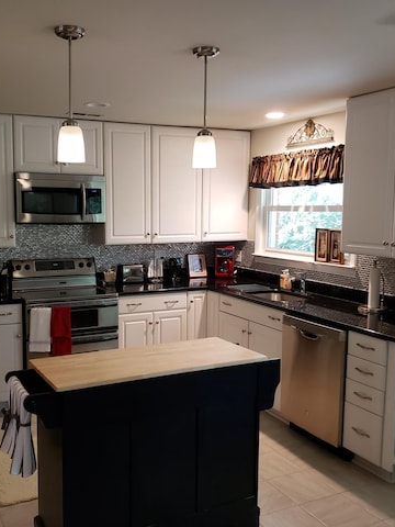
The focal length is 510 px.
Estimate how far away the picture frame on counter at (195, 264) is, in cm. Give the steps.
Edge pixels: (196, 253), (196, 278)
Physical size ≈ 24.6 cm
Apparent size = 278 - 253 = 25 px
Distance = focal length * physical size / apparent size = 510 * 24.6 / 25 = 501.8 cm
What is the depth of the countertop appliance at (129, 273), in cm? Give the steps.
Edge pixels: (116, 274), (146, 273)
Physical size ≈ 28.1 cm
Apparent size = sqrt((146 - 116)^2 + (274 - 273)^2) = 30 px
Distance = focal length * physical size / apparent size = 510 * 28.1 / 30 = 477.7 cm
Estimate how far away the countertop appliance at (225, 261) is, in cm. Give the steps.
Edge pixels: (224, 245), (224, 278)
Physical size ≈ 32.8 cm
Apparent size = 278 - 245 = 33 px
Distance = focal length * physical size / apparent size = 510 * 32.8 / 33 = 506.9 cm
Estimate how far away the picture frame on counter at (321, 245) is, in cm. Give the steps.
Edge pixels: (323, 228), (321, 262)
Physical size ≈ 27.1 cm
Apparent size = sqrt((323 - 321)^2 + (262 - 228)^2) = 34 px
Distance = focal length * physical size / apparent size = 510 * 27.1 / 34 = 406.5 cm
